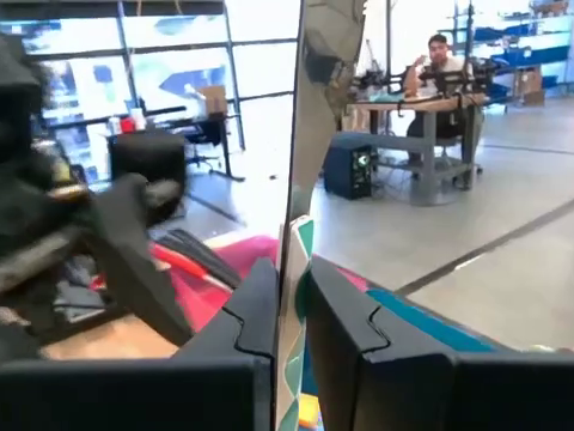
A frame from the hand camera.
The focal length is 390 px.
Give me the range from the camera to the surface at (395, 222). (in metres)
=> 3.113
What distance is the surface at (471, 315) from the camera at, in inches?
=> 76.4
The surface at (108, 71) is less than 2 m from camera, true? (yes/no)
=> No.
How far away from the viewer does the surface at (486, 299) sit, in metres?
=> 2.051
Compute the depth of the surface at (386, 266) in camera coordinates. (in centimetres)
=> 245.8
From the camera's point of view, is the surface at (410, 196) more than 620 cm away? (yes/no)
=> No.
